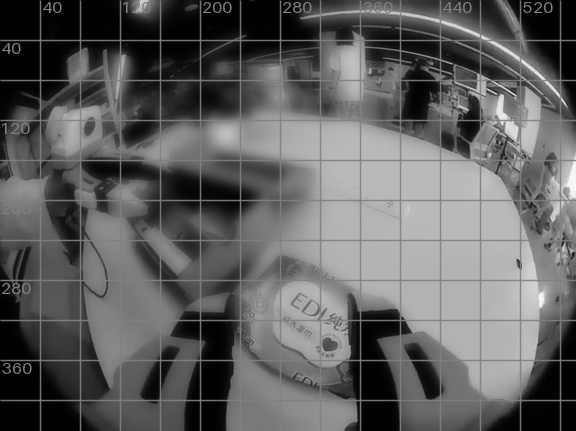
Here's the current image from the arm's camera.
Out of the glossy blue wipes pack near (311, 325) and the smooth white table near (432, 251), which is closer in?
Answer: The glossy blue wipes pack.
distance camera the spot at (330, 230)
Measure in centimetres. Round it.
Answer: About 30cm.
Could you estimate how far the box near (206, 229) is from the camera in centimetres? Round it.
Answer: About 25cm.
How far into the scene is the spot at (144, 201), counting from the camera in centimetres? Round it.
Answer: About 32cm.
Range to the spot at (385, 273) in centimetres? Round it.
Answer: About 23cm.
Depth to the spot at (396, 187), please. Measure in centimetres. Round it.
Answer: About 38cm.
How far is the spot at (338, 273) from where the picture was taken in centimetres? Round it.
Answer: About 24cm.
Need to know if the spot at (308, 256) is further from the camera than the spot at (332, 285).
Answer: Yep.
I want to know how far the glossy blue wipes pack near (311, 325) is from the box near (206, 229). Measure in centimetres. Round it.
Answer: About 18cm.
